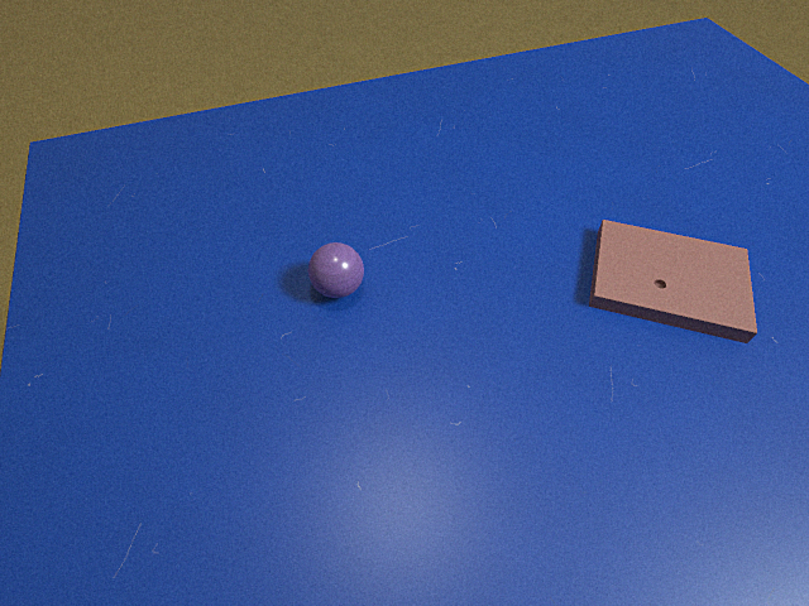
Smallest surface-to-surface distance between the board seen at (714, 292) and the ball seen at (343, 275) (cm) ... 17.7
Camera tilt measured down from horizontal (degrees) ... 53
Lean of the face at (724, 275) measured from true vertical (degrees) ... 90
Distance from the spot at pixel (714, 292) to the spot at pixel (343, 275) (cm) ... 28.4
